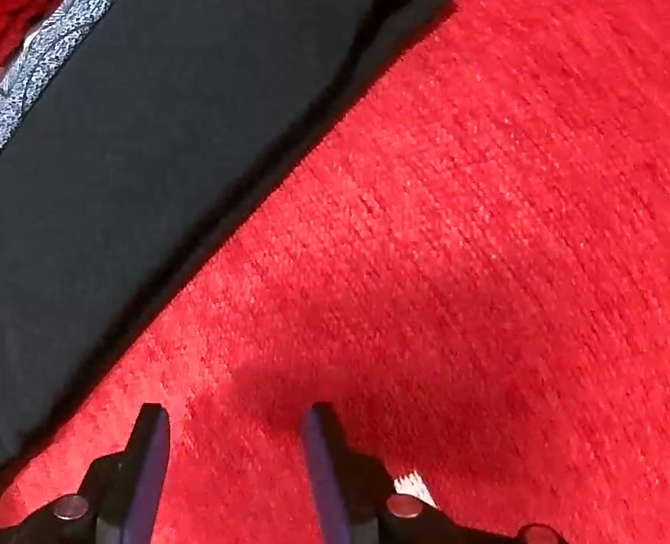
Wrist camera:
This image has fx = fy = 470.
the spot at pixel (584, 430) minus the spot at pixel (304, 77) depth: -0.029 m.
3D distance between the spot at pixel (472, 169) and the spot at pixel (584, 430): 0.076 m.
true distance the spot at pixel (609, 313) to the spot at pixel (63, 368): 0.192 m.
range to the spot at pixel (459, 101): 0.128 m.
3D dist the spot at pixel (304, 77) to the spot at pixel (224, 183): 0.042 m.
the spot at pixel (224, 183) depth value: 0.146 m.
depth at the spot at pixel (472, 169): 0.125 m.
